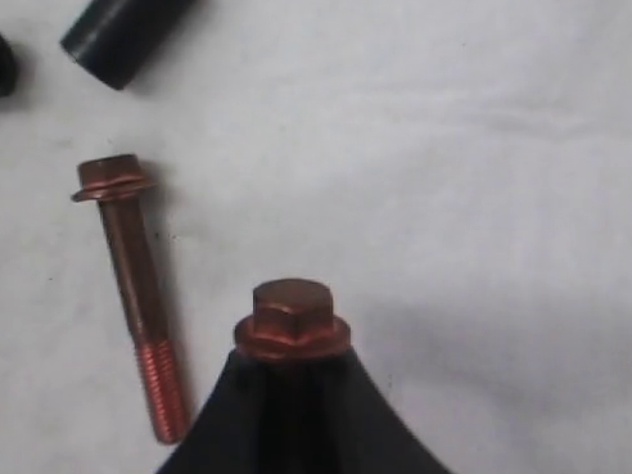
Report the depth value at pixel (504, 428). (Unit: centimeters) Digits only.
16.1
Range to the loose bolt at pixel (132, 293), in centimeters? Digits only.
15.2
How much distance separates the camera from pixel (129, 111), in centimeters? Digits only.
15.6
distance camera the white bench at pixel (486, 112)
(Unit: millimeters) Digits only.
151
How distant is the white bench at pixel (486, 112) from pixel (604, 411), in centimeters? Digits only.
7.7
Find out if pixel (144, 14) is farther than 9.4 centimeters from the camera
yes
